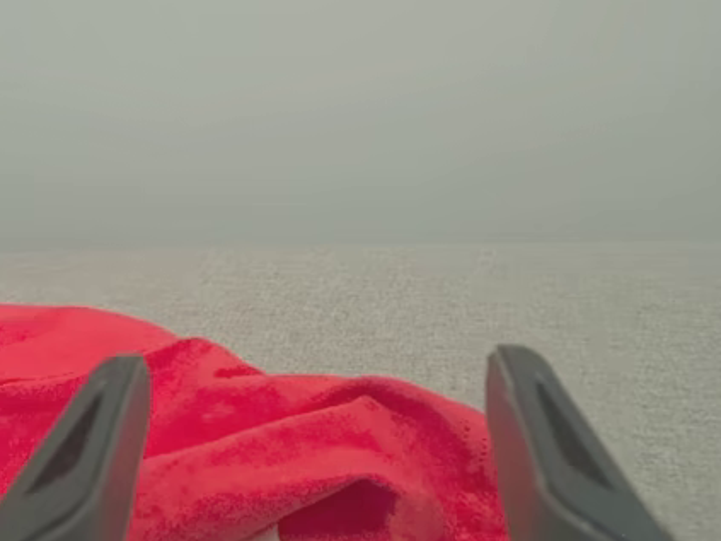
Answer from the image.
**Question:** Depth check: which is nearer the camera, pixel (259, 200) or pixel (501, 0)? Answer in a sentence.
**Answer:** Pretty sure it's pixel (501, 0).

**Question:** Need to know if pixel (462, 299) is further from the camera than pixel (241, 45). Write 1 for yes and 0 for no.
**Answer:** 0

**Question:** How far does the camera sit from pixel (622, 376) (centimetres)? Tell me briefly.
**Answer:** 33.1 centimeters, roughly.

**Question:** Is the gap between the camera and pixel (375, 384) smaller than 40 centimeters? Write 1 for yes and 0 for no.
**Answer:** 1

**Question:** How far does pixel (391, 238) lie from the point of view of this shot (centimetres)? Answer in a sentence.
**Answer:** The camera is 81.6 centimeters from pixel (391, 238).

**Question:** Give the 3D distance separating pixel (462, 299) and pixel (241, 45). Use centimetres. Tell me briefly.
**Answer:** Around 44.0 centimeters.

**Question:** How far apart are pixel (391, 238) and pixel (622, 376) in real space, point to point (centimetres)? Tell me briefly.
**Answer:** 49.6 centimeters

